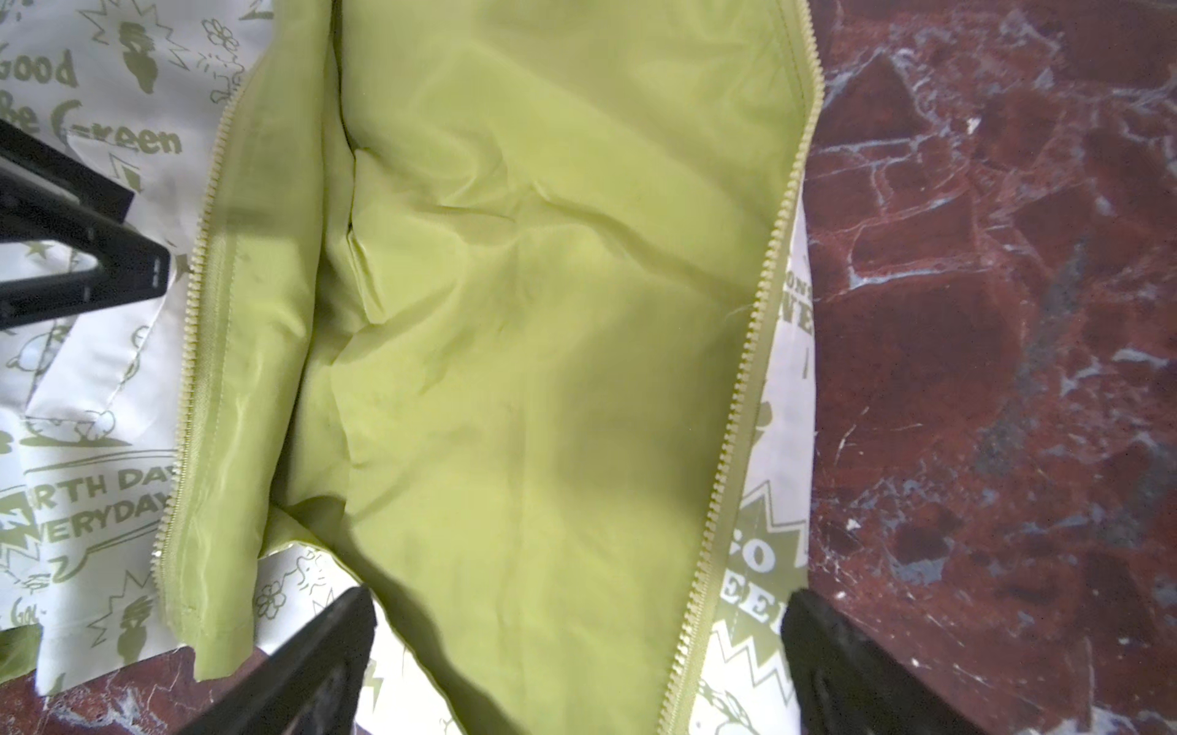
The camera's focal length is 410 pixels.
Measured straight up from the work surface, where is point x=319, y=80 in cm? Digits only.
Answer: 2.4
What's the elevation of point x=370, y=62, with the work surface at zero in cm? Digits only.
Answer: 2.4
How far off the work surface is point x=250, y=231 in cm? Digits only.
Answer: 3.4
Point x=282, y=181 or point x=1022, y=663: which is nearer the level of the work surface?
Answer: point x=1022, y=663
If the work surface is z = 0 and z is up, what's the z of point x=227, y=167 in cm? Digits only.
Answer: 4.0
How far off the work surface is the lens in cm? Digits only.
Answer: 17.8
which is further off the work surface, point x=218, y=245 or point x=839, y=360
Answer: point x=218, y=245
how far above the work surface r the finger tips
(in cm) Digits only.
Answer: 7.9
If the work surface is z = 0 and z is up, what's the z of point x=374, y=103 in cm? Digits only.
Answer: 2.1
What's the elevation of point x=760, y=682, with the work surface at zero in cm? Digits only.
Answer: 2.2
